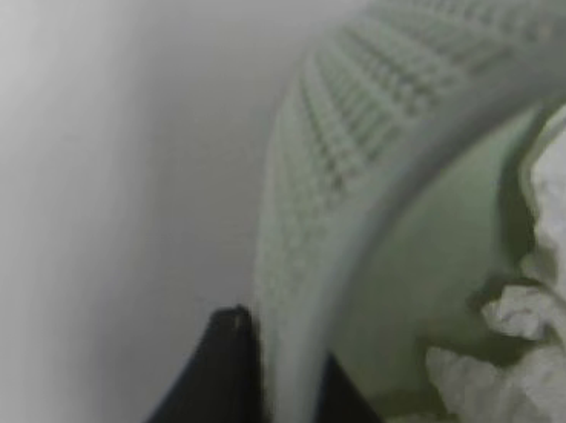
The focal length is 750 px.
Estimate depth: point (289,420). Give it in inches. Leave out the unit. 3.4
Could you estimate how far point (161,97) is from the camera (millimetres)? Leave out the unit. 199
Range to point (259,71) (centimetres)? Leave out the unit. 20.0
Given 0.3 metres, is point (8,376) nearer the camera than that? yes
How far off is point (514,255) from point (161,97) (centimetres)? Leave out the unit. 10.0
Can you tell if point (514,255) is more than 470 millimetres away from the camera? no
